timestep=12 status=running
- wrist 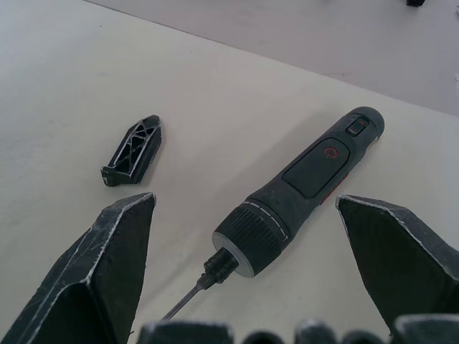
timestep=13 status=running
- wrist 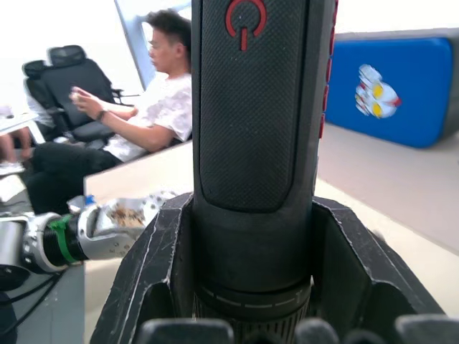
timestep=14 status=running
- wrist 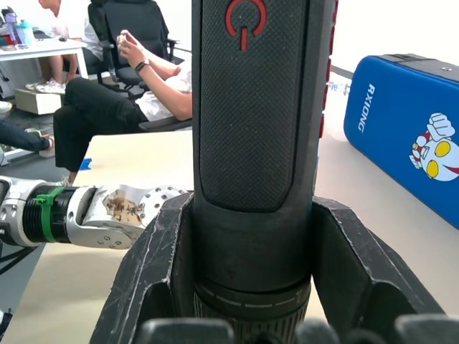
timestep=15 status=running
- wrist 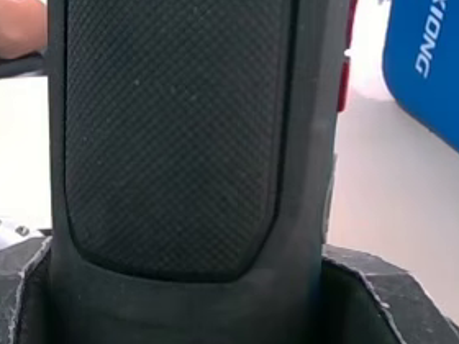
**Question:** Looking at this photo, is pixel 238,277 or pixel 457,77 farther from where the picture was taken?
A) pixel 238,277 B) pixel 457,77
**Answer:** B) pixel 457,77

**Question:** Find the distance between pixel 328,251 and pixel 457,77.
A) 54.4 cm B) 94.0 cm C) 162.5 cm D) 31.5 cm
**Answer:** A) 54.4 cm

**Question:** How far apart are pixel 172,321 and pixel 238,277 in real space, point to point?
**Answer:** 0.9 cm.

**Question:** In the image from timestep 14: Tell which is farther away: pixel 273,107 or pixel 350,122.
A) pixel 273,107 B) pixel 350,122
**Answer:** B) pixel 350,122

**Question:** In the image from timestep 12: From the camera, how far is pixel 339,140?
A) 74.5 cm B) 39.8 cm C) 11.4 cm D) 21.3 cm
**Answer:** D) 21.3 cm

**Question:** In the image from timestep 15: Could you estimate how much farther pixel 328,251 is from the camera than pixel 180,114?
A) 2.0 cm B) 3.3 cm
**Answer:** A) 2.0 cm

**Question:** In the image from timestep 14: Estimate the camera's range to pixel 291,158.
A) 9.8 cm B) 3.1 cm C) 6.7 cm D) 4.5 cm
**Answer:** C) 6.7 cm

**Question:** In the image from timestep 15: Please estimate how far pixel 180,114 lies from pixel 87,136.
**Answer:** 1.1 cm.

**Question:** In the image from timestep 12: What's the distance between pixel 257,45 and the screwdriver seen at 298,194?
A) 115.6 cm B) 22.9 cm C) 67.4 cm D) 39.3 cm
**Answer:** B) 22.9 cm

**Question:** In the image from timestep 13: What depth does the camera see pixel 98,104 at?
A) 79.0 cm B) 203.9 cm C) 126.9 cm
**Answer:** C) 126.9 cm

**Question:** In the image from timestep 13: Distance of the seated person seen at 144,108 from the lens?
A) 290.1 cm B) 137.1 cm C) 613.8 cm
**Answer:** B) 137.1 cm

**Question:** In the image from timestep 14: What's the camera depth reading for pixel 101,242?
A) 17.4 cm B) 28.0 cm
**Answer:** B) 28.0 cm

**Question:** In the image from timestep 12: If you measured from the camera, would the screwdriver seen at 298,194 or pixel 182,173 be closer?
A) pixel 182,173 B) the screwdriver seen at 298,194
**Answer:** B) the screwdriver seen at 298,194

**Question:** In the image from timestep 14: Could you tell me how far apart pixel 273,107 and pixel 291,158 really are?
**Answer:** 1.3 cm.

